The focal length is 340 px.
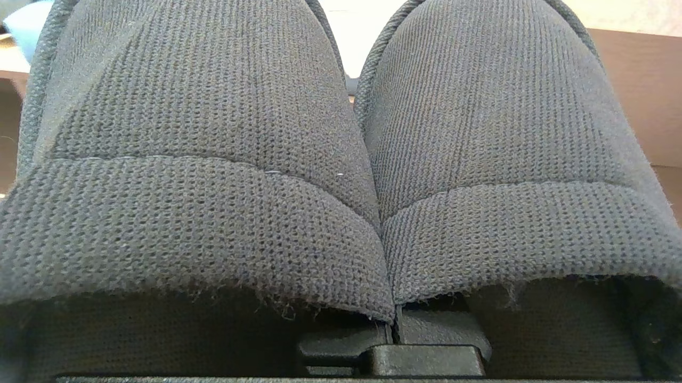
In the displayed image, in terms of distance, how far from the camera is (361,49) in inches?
23.03

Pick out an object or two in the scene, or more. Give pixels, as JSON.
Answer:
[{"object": "slippers", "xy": [341, 176]}]
